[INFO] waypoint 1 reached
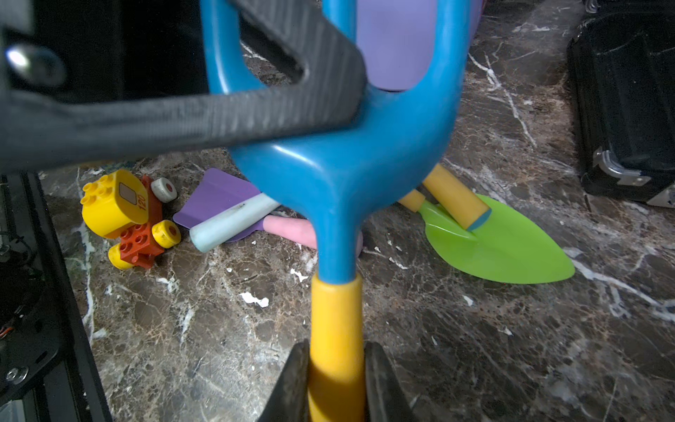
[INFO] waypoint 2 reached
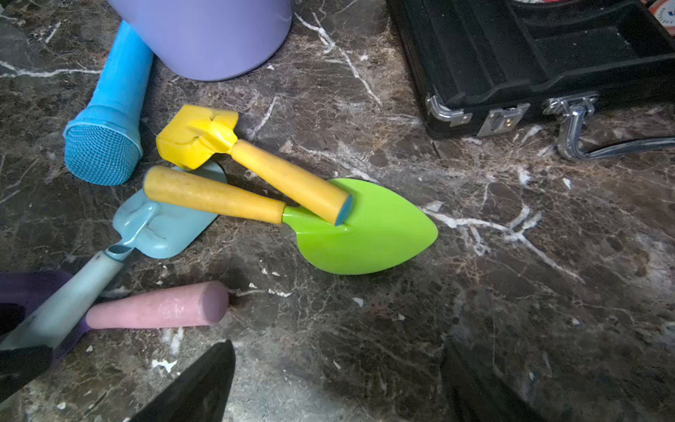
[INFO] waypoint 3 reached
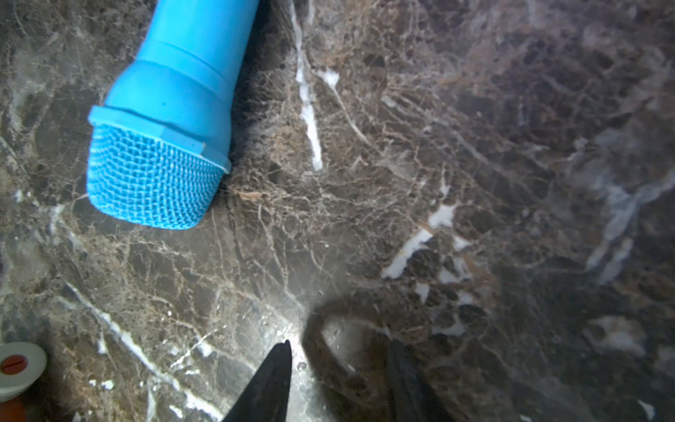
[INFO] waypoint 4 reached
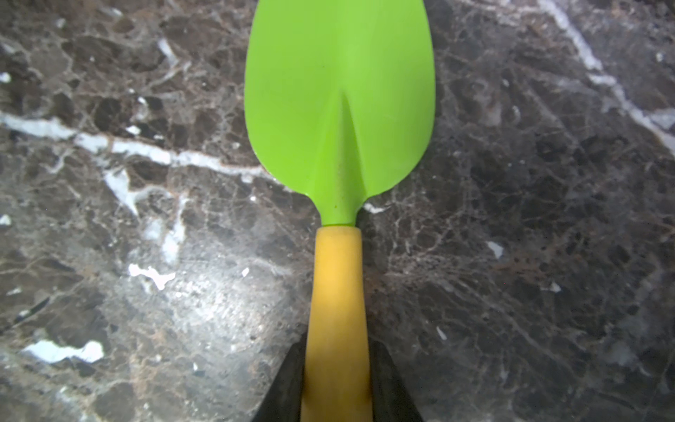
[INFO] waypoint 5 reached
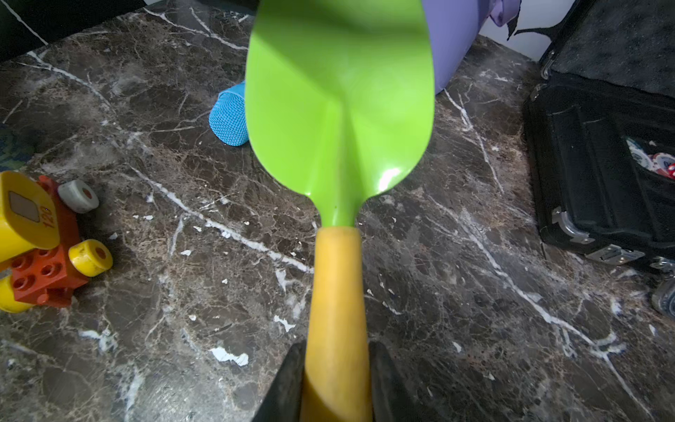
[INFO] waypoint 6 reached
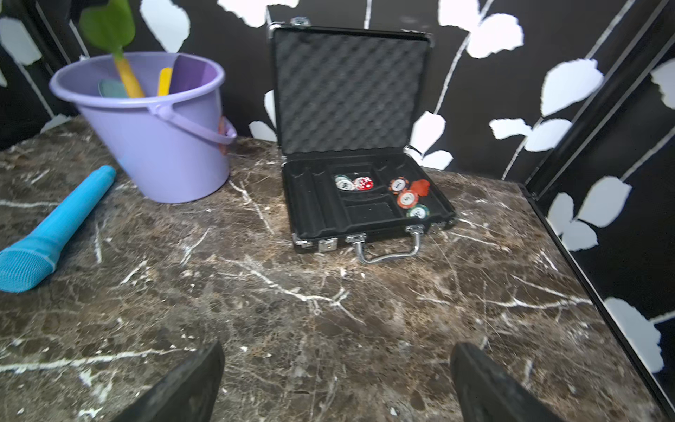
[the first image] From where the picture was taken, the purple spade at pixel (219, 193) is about 0.271 m away.
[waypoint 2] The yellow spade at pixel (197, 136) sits 0.196 m from the camera.
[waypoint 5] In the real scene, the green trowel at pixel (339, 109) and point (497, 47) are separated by 0.466 m, point to point.
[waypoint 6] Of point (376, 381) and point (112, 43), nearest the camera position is point (376, 381).
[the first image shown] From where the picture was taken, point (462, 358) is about 0.170 m away.
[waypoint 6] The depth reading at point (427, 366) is 0.286 m.
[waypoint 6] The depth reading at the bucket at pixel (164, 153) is 0.344 m.
